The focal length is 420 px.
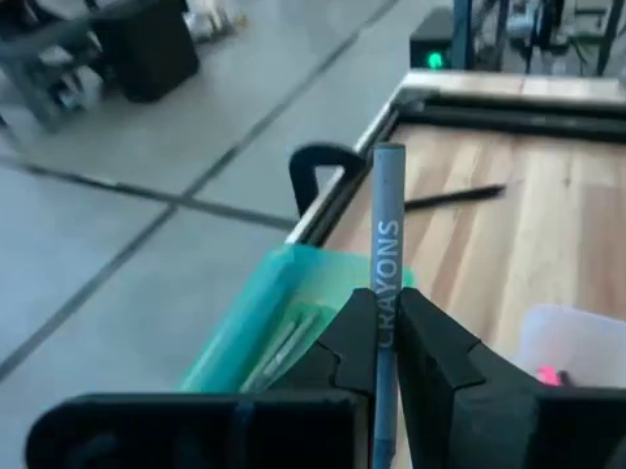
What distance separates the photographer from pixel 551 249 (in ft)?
1.297

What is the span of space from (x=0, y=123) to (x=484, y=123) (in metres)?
3.885

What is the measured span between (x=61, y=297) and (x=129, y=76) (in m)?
1.950

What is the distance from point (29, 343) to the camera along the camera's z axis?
1.720 meters

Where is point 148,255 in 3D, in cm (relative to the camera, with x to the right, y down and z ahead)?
(-74.6, 9.9, 199.4)

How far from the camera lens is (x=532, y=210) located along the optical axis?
17.33 inches

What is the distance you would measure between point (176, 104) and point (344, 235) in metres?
3.102

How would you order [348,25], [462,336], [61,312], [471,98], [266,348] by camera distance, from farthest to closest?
[348,25], [61,312], [471,98], [266,348], [462,336]

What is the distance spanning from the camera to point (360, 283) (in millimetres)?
357

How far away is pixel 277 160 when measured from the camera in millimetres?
2396

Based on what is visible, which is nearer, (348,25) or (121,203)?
(121,203)

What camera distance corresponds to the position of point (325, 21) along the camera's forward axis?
13.354 ft

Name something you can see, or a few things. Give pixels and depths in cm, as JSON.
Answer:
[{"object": "grey crayon", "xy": [387, 266], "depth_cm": 9.6}]

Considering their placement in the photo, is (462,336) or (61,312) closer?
(462,336)

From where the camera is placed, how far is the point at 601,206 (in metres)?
0.424

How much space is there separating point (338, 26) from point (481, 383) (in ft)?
14.205

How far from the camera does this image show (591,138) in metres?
0.507

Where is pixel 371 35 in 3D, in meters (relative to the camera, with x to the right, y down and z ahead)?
(0.506, -1.717, 3.618)
